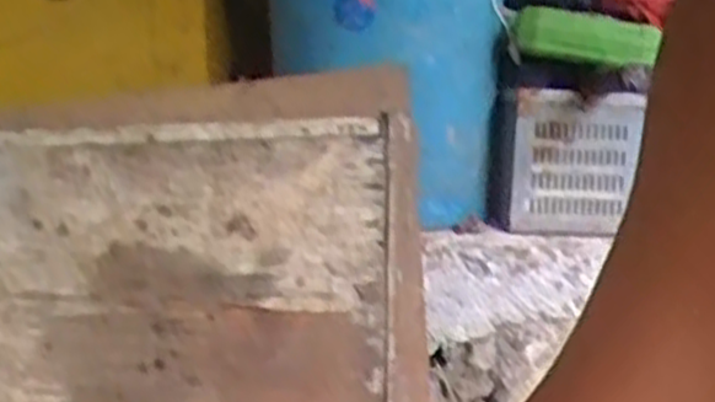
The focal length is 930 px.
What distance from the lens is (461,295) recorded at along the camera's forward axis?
0.965 meters

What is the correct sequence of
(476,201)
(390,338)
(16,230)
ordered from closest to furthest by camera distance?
(390,338) < (16,230) < (476,201)

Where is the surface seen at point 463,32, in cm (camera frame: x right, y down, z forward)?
(11.6, -18.4, 101.5)

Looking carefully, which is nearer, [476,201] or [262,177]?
[262,177]

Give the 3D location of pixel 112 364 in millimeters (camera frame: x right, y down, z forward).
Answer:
(-236, 157, 894)

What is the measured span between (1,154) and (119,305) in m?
0.233

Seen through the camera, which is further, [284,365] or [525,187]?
[525,187]

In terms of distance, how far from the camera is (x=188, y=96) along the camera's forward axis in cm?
98.3

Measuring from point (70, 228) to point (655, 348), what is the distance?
756 mm

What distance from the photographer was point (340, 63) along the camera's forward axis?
979 millimetres

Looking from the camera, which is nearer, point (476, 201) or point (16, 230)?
point (16, 230)

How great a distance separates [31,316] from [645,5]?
76.4cm

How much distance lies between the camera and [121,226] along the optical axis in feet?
2.995

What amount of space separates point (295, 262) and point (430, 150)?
0.227m

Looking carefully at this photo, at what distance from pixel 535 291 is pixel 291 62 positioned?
0.358 metres

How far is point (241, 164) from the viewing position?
88.3 centimetres

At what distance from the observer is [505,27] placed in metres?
1.060

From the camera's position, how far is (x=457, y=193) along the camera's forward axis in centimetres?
102.4

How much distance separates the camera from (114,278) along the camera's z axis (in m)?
0.901

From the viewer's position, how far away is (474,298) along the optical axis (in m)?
0.964

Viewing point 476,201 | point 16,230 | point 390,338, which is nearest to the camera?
point 390,338

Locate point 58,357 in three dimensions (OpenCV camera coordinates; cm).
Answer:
(-29.5, 15.4, 91.6)

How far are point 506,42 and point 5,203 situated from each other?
577 millimetres
